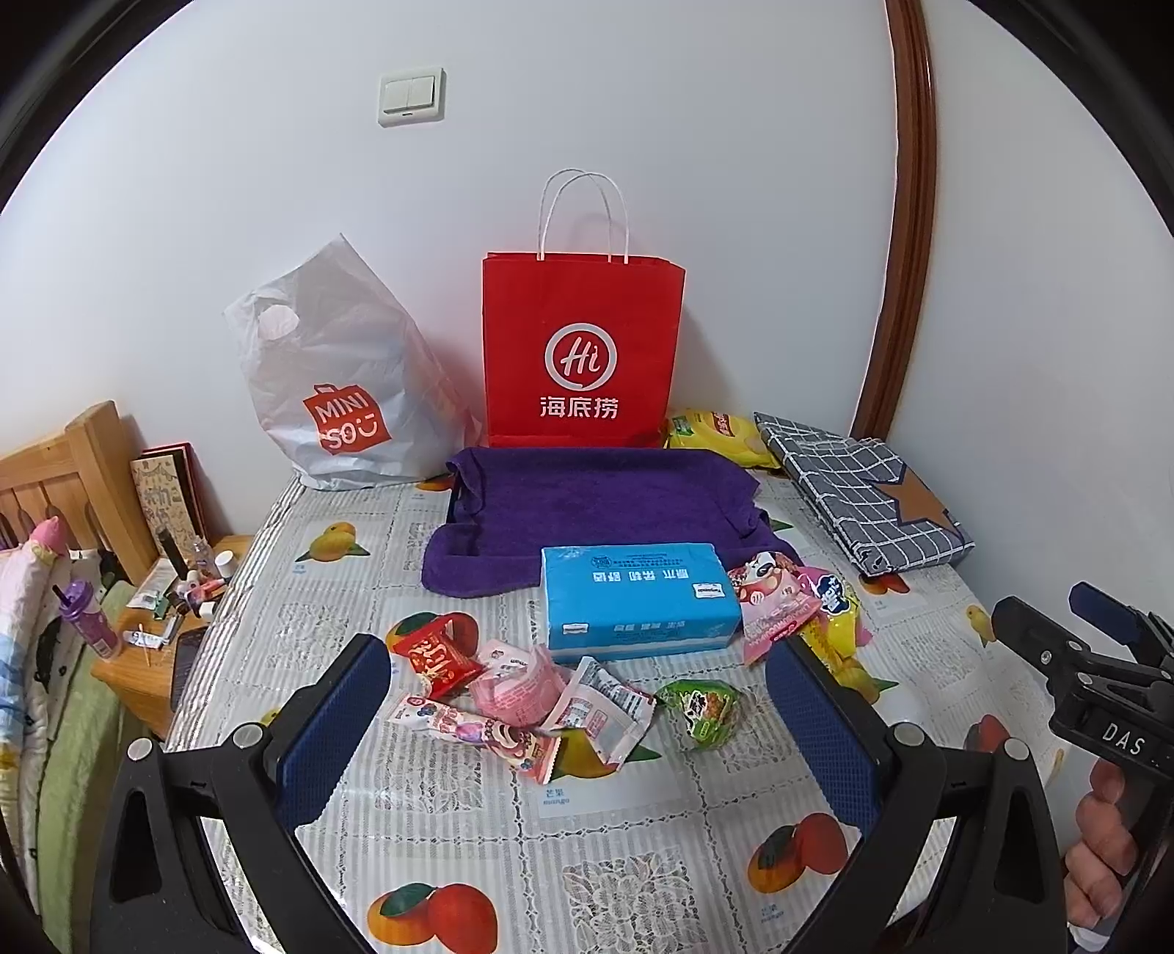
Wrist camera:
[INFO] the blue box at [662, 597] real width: 94 mm.
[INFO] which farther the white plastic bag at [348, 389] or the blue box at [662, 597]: The white plastic bag.
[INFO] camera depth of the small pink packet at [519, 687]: 289 mm.
